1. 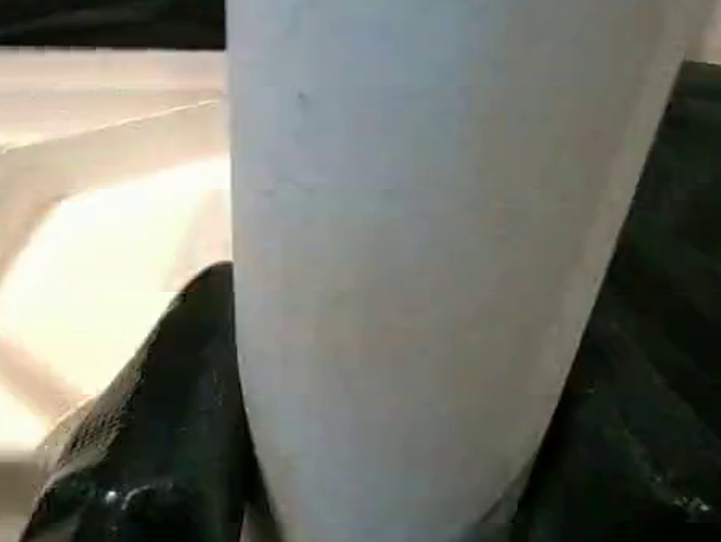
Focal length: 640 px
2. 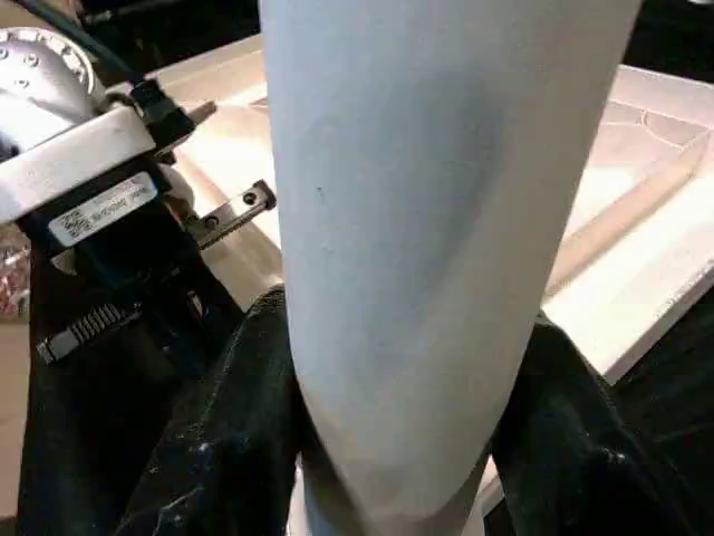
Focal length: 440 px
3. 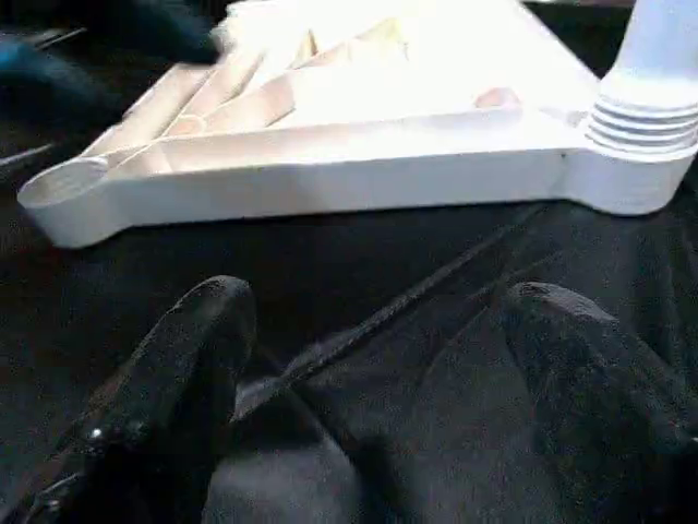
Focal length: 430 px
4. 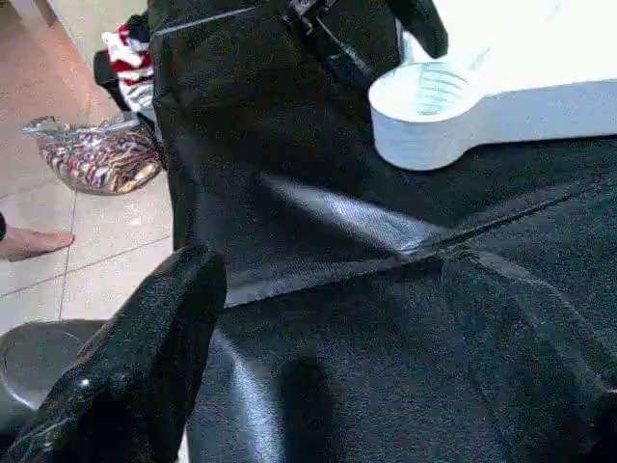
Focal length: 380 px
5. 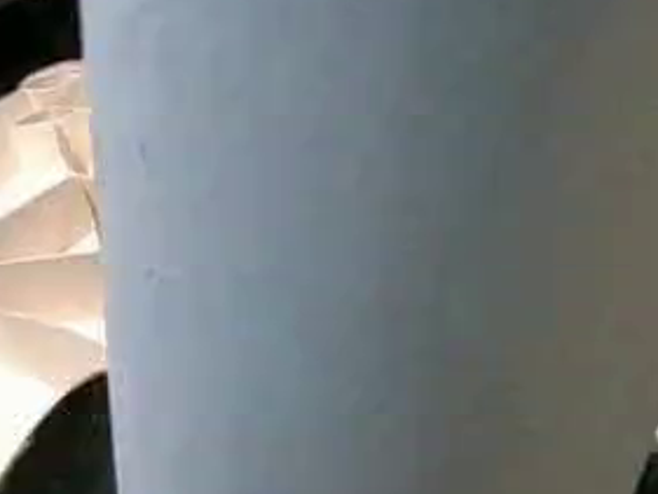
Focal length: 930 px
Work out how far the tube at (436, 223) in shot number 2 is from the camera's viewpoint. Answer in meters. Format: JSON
{"estimate_m": 0.049}
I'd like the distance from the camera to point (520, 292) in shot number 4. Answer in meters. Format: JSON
{"estimate_m": 0.072}
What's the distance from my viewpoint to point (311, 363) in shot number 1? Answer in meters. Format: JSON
{"estimate_m": 0.061}
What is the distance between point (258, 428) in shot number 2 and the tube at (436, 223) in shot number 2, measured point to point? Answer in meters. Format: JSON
{"estimate_m": 0.037}
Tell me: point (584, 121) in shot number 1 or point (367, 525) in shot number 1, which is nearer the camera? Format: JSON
{"estimate": "point (584, 121) in shot number 1"}
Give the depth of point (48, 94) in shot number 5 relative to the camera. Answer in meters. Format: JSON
{"estimate_m": 0.582}
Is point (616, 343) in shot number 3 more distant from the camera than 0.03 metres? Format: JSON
{"estimate": true}
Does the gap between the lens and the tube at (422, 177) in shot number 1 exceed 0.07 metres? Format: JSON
{"estimate": false}
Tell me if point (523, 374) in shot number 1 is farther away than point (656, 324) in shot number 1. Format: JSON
{"estimate": false}
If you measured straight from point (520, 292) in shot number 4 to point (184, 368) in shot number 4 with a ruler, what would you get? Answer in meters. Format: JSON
{"estimate_m": 0.067}
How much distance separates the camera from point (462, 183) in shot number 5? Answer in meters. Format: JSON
{"estimate_m": 0.050}
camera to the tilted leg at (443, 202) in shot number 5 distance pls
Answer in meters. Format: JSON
{"estimate_m": 0.051}
